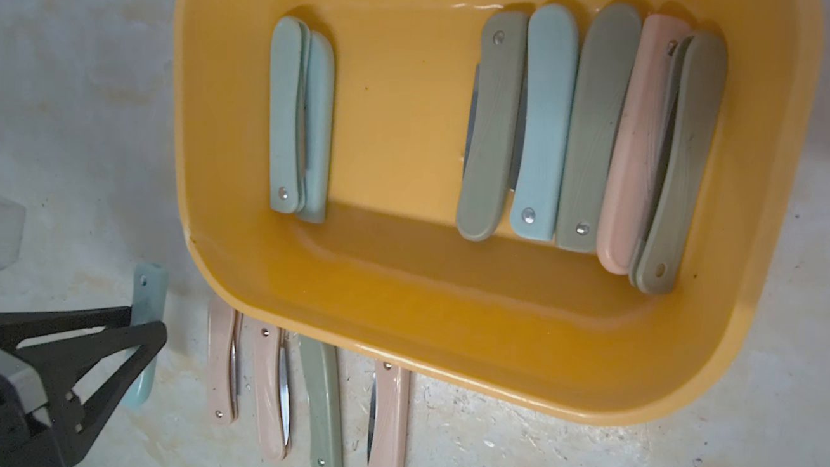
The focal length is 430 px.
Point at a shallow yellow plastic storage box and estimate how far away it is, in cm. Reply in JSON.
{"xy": [506, 316], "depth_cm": 21.4}
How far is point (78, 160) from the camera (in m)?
0.343
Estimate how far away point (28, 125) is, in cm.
35.9
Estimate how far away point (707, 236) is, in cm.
16.7
